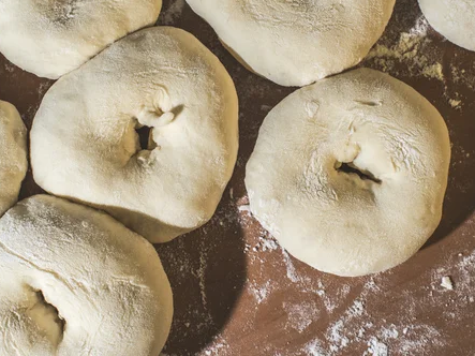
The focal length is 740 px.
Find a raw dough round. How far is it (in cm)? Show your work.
Position in the image: (113, 145)
Opposite edges: (35, 177), (235, 95)
Apparent span = √((235 − 35)² + (177 − 95)²) = 216 px
True span ≈ 10.0 cm
Depth = focal length × true span ÷ apparent span = 740 × 10.0 ÷ 216 = 34.3 cm
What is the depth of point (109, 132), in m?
0.34
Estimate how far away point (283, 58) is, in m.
0.35
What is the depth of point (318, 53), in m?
0.34
